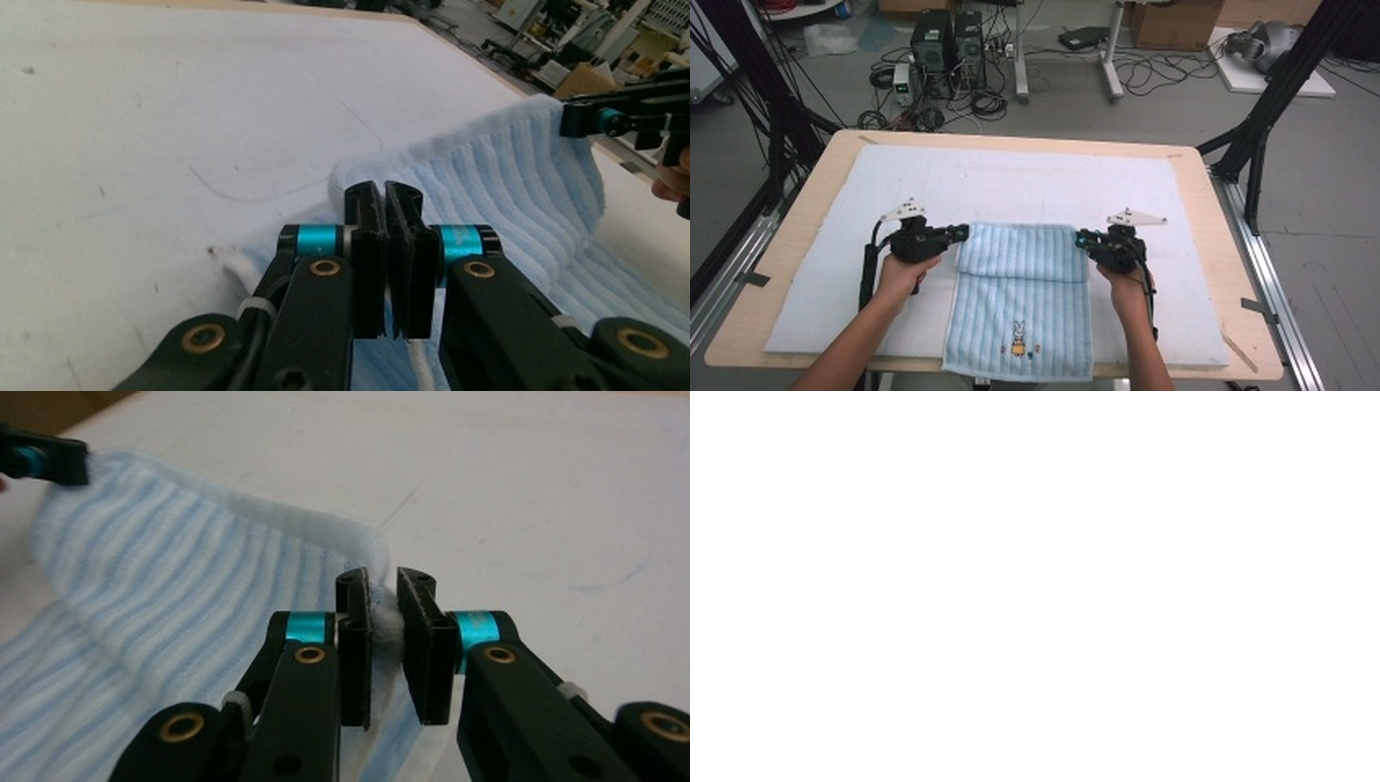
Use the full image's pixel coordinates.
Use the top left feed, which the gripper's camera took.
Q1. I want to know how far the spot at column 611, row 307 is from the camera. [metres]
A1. Roughly 0.230 metres.

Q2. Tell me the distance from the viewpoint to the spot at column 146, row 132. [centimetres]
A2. Roughly 19.6 centimetres.

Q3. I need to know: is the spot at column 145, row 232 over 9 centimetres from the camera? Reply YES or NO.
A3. YES.

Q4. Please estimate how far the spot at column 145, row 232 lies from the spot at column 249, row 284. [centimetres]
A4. Roughly 5.2 centimetres.

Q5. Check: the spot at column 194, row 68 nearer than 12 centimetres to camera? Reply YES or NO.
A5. NO.

